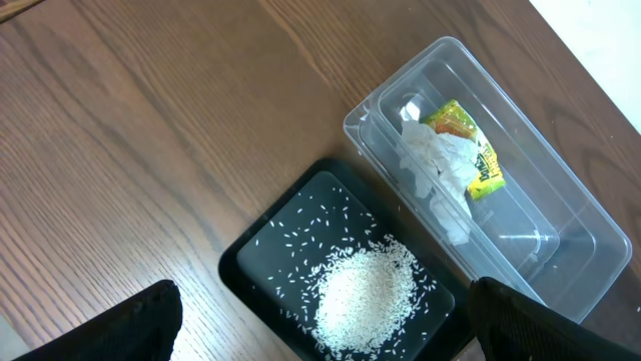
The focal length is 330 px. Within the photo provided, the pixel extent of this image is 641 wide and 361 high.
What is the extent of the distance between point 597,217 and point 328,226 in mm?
307

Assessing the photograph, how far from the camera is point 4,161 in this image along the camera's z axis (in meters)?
0.366

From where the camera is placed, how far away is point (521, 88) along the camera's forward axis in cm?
48.1

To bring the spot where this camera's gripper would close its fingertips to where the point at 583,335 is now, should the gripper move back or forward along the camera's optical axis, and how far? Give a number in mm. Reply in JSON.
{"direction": "back", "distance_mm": 34}

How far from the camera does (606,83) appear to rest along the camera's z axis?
495 millimetres

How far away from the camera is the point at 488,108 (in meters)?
0.452

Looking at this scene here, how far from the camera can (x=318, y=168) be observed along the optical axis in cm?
41.5

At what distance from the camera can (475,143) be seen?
39.5 cm

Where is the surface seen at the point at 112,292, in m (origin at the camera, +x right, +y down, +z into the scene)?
(-0.237, 0.126, 0.364)

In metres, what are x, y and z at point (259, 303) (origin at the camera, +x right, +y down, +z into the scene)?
(-0.074, 0.145, 0.386)

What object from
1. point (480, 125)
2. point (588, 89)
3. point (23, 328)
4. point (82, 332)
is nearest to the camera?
point (82, 332)

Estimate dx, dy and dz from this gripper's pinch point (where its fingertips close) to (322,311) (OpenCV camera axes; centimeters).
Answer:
(0.0, 12.4, 29.9)

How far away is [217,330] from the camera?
375 millimetres

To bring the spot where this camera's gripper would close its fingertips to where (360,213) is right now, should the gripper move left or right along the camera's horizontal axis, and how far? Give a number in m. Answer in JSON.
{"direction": "right", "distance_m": 0.049}

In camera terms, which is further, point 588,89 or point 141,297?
point 588,89

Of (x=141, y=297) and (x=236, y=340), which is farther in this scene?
(x=236, y=340)

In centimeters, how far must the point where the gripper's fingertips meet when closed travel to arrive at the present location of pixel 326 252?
31.3

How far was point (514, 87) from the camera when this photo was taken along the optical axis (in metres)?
0.479

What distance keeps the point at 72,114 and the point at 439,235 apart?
476mm

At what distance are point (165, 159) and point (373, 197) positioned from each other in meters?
0.260

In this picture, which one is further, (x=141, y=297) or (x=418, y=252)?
(x=418, y=252)

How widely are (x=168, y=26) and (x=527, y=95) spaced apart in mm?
512

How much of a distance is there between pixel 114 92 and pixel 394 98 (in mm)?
349

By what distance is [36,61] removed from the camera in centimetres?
38.5

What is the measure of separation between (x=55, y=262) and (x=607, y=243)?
623mm

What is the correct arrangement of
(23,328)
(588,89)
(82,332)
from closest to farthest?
(82,332) < (23,328) < (588,89)

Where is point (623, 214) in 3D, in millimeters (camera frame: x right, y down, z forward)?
(449, 49, 480)
